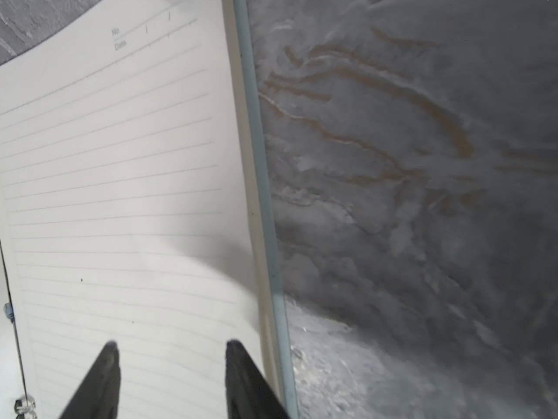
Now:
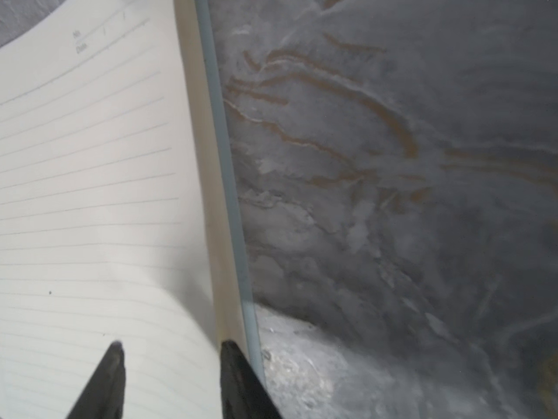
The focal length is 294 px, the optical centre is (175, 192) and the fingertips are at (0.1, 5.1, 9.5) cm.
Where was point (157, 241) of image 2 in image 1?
[194, 231]
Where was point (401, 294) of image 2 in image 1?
[447, 299]
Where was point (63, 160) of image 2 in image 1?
[99, 152]
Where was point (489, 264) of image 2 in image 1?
[549, 273]
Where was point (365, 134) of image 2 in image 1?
[414, 132]
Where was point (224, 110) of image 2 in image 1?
[259, 106]
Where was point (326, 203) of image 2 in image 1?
[367, 203]
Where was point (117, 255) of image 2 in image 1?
[150, 245]
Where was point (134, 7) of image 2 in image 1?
[180, 8]
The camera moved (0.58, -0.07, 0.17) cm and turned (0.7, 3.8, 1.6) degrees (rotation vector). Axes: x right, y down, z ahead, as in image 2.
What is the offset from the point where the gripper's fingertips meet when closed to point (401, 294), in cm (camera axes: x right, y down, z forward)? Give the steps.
In image 1: (447, 299)
Lens distortion: small
With the camera's turn undone = (447, 299) rotated by (-0.7, -3.8, -1.6) degrees = (417, 290)
Disparity in x = 417 - 401 = 16 px
Pixels from centre = 417 - 175 = 242 px
Depth = (focal length * move right - pixels from centre * move ahead) / disparity = (294 * 0.58 - 242 * 0.17) / 16 = (170.52 - 41.14) / 16 = 129.38 / 16 = 8.1 cm
Right of the camera ~ 6.3 cm
Down from the camera ~ 2.6 cm
Offset = (right, down, depth) - fingertips = (6.3, 2.6, 8.1) - (0.1, 5.1, 9.5) = (6.2, -2.5, -1.4) cm
Between the fingers? no
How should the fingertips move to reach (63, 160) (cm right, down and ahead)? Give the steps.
In image 1: (99, 152)
Lens distortion: small
With the camera's turn undone = (99, 152) rotated by (-0.7, -3.8, -1.6) degrees = (77, 157)
Disparity in x = 77 - 63 = 14 px
Pixels from centre = 77 - 175 = -98 px
Depth = (focal length * move right - pixels from centre * move ahead) / disparity = (294 * 0.58 - (-98) * 0.17) / 14 = (170.52 - (-16.66)) / 14 = 187.18 / 14 = 13.4 cm
Right of the camera = (x - centre x) * depth / focal length = (63 - 175) * 13.4 / 294 = -5.1 cm
Down from the camera = (y - centre y) * depth / focal length = (160 - 192) * 13.4 / 294 = -1.5 cm
Offset = (right, down, depth) - fingertips = (-5.1, -1.5, 13.4) - (0.1, 5.1, 9.5) = (-5.2, -6.6, 3.9) cm
Between the fingers? no
